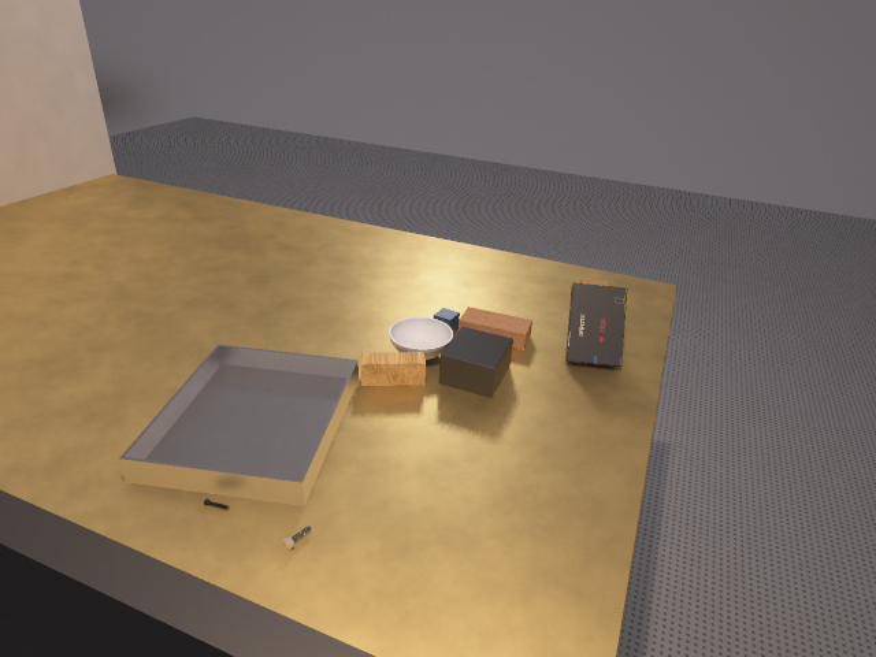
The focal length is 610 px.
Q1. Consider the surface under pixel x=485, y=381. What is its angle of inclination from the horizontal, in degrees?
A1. 89°

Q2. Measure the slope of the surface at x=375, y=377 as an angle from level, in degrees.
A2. 90°

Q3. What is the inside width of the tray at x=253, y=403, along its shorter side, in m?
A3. 0.189 meters

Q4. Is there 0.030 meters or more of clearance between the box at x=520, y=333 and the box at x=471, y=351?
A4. yes

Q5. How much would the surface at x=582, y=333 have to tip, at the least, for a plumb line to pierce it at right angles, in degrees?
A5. 53°

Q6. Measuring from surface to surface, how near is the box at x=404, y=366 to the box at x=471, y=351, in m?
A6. 0.019 meters

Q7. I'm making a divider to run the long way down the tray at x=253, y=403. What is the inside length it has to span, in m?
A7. 0.226 meters

